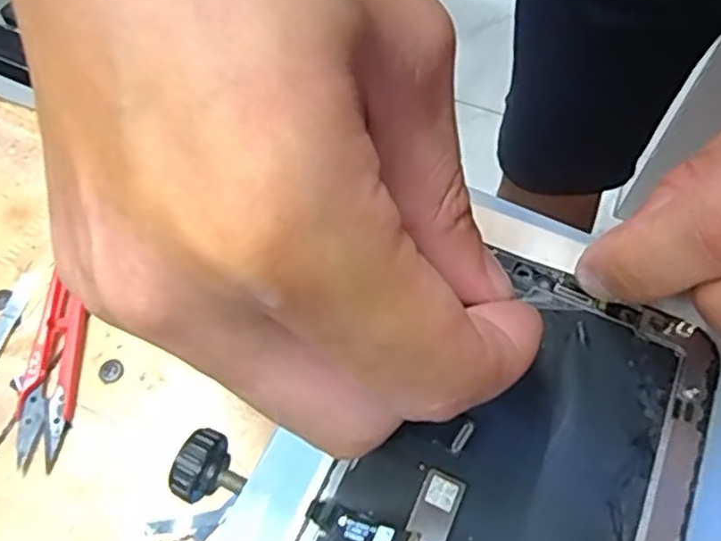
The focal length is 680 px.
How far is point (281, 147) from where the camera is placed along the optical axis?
9.2 cm

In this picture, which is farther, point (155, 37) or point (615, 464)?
point (615, 464)

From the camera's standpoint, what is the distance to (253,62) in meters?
0.096

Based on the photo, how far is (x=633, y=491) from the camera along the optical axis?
0.156 m

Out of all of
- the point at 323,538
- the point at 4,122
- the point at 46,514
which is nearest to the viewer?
the point at 323,538

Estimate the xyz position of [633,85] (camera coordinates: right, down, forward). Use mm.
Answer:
(184, -126, 463)

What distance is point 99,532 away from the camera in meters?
0.278

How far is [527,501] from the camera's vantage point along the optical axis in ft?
0.506

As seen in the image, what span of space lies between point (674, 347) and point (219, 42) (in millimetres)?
135

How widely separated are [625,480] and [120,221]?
123mm

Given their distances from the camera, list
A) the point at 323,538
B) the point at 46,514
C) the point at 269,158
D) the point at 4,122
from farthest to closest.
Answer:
1. the point at 4,122
2. the point at 46,514
3. the point at 323,538
4. the point at 269,158

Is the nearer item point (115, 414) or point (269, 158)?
point (269, 158)

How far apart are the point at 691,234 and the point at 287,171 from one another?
91mm

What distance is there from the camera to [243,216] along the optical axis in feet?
0.298

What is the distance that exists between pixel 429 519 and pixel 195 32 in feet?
0.364

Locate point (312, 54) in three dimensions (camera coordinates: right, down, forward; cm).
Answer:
(-0.7, -3.2, 9.8)

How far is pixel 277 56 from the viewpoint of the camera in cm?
9.6

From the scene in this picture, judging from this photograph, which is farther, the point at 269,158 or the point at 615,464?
the point at 615,464

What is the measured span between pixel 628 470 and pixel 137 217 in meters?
0.122

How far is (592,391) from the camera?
0.167 meters

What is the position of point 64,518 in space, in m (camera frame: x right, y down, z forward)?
(-0.123, 0.102, 0.280)

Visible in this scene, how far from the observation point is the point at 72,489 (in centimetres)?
28.6

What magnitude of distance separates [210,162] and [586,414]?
114 mm
